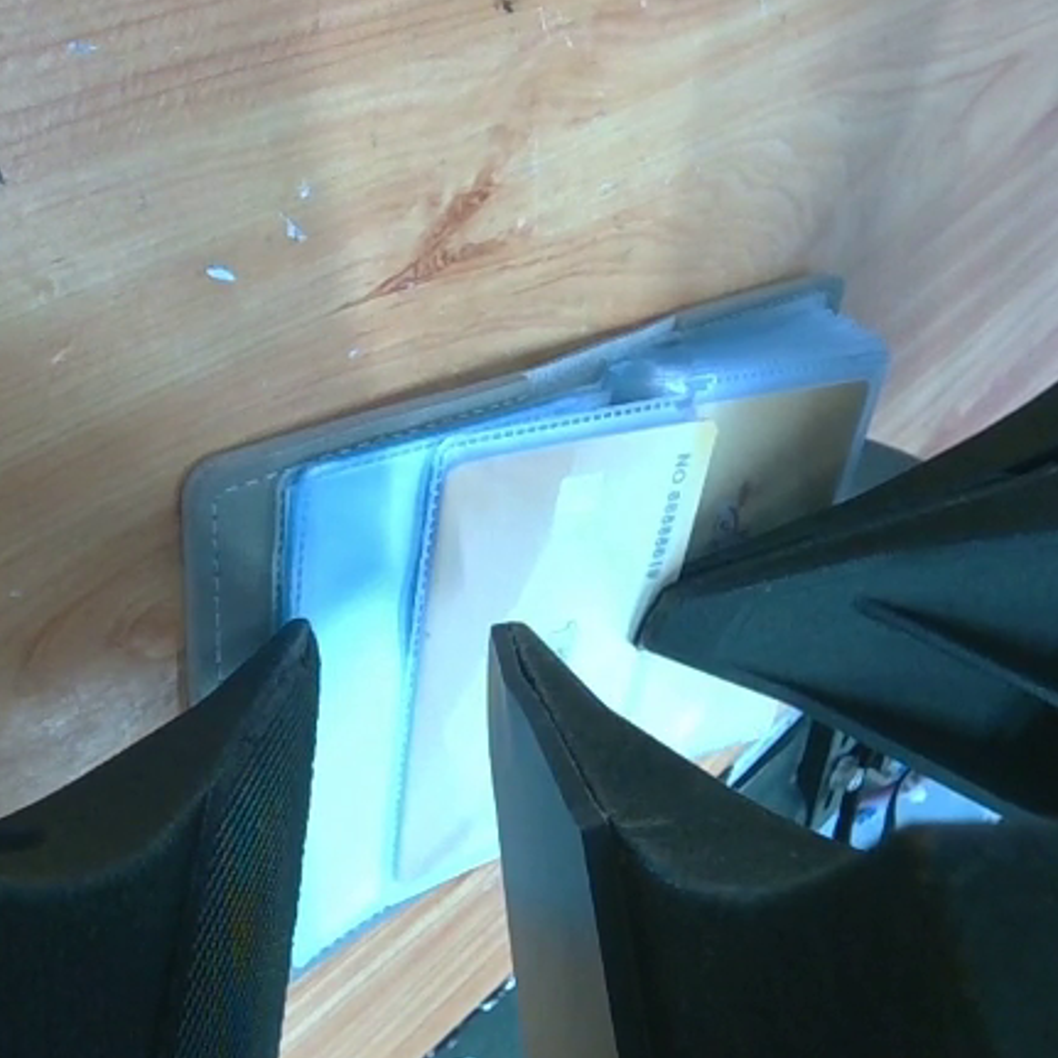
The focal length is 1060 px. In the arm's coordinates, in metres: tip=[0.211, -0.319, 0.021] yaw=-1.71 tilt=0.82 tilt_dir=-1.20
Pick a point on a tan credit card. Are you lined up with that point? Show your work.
Tan credit card: at (565, 516)
Where the gripper would land, going straight down: (361, 611)
Error right in the picture: about 0.037 m
Error up in the picture: about 0.005 m
Picture right, in the arm's axes = (cos(yaw), sin(yaw)) = (cos(-1.71), sin(-1.71)) = (-0.139, -0.990)
Picture up, in the arm's axes = (-sin(yaw), cos(yaw)) = (0.990, -0.139)
Move = error right * picture right + error up * picture up = 0.037 * (-0.139, -0.990) + 0.005 * (0.990, -0.139) = (0.000, -0.037) m
New position = tip + move = (0.211, -0.319) + (0.000, -0.037) = (0.211, -0.356) m
Distance to move = sqrt(0.000^2 + (-0.037)^2) = 0.037 m
Lined up (within 0.02 m)? 0.037 >= 0.02, so no
